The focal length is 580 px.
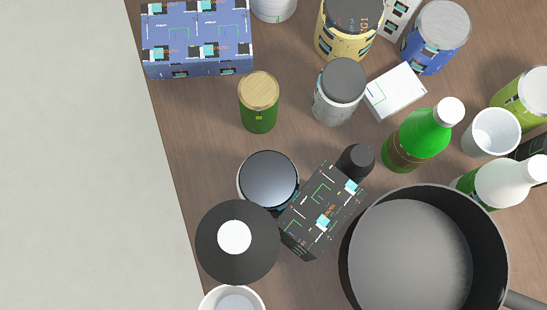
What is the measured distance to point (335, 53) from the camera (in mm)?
831

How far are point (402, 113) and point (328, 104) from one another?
159 millimetres

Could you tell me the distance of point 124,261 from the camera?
1701 millimetres

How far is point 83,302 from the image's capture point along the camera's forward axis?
1.675 metres

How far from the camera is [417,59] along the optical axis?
2.737 feet

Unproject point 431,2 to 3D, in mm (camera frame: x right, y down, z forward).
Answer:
(214, -206, 786)

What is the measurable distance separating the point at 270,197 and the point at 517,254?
0.380 metres

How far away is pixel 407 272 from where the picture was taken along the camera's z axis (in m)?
0.816

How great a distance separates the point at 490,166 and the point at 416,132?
0.333 ft

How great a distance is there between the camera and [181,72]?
0.848 metres

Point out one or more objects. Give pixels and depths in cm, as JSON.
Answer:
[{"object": "box", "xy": [318, 211], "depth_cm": 66.1}, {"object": "bottle", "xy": [421, 135], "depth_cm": 69.0}, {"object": "can", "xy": [258, 101], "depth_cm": 72.7}]

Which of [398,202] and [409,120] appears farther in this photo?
[398,202]

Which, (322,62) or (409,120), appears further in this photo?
(322,62)

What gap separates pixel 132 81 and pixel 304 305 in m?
1.199

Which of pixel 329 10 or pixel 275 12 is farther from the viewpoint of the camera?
pixel 275 12

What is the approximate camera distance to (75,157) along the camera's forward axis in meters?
1.760

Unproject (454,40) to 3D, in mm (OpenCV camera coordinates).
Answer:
(242, -153, 775)

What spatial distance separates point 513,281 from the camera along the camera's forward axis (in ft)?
2.692
